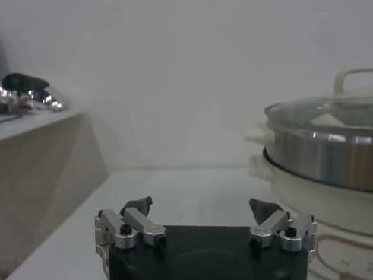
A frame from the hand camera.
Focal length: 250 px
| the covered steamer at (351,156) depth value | 0.26 m |
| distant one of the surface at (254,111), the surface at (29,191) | the surface at (29,191) |
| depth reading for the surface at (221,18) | 0.68 m |
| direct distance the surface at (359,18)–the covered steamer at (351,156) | 0.56 m |
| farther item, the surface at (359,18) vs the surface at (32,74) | the surface at (32,74) |
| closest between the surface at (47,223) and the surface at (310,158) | the surface at (310,158) |
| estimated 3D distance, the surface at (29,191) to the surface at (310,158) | 0.95 m |
